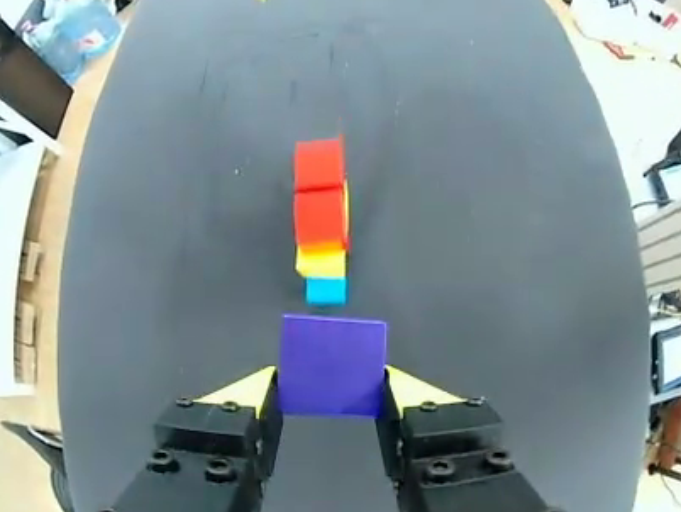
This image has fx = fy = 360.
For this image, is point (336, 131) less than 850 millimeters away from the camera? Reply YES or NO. YES.
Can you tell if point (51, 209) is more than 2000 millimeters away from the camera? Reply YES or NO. NO.
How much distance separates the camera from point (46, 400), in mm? 1034 millimeters.
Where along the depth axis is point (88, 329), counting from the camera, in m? 0.323 meters.
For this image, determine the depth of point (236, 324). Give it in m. 0.316 meters.
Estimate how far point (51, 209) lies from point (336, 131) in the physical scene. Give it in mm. 1583 millimeters.
